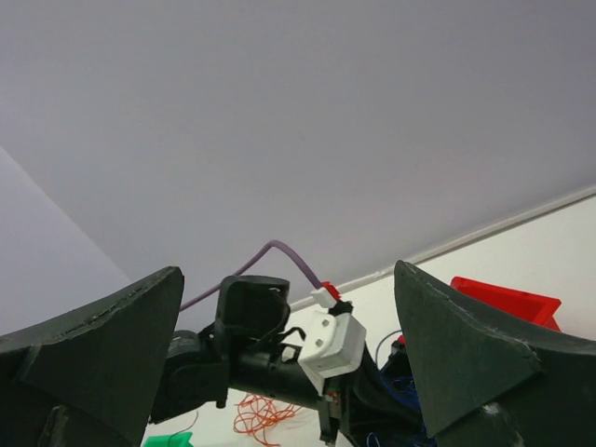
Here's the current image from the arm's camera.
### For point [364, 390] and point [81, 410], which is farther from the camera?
point [364, 390]

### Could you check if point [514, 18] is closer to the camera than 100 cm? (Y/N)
Y

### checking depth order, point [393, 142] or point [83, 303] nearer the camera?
point [393, 142]

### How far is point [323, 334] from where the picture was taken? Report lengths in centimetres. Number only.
29.2

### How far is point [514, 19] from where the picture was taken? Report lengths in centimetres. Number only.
51.9

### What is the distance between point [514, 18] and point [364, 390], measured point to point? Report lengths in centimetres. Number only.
54.2

